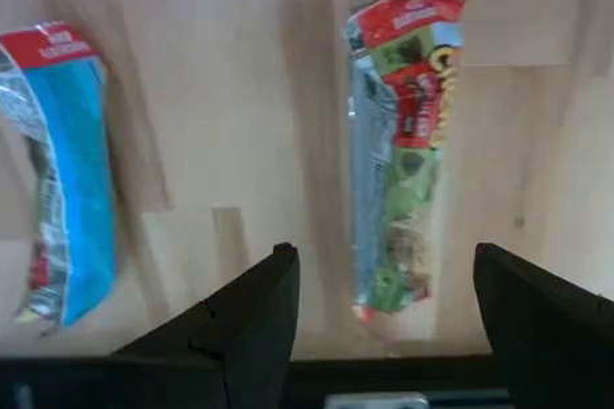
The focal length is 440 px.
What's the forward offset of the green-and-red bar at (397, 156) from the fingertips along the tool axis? About 4.5 cm
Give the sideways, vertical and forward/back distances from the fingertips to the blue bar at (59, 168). Left 10.9 cm / up 1.4 cm / forward 4.0 cm
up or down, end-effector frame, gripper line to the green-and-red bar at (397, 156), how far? Up 1.7 cm
